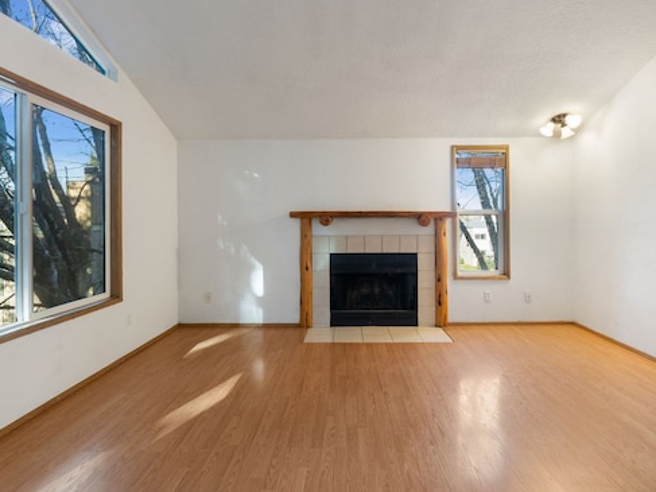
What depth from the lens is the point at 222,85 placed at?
3524 mm

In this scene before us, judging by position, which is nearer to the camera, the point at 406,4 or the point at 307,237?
the point at 406,4

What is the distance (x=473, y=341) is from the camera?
373cm

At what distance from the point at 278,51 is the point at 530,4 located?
6.51ft

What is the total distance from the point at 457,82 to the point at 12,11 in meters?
3.36

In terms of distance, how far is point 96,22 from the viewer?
2824 mm

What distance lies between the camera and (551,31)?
109 inches

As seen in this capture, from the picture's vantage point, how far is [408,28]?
2.82m

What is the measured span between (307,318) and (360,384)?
171 cm

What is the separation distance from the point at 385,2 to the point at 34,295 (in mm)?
3167

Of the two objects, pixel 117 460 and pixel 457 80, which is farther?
pixel 457 80

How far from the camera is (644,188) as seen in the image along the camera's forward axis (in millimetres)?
3140

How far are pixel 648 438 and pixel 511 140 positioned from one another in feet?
10.8

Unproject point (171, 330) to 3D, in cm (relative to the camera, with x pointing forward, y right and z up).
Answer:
(430, -175, -95)

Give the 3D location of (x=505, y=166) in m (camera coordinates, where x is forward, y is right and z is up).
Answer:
(4.28, 2.15, 0.96)

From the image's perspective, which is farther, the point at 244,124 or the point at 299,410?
the point at 244,124

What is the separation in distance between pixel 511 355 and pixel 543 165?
7.73 feet

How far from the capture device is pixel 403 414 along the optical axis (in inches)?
90.2

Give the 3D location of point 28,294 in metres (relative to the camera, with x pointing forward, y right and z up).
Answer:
(2.51, -1.93, -0.31)

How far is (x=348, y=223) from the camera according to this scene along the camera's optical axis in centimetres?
442

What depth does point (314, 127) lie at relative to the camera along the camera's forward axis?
4.16m

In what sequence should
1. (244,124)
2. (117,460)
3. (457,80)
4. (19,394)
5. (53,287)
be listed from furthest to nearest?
(244,124) > (457,80) > (53,287) > (19,394) > (117,460)

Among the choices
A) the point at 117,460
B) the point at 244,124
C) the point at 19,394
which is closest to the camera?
the point at 117,460
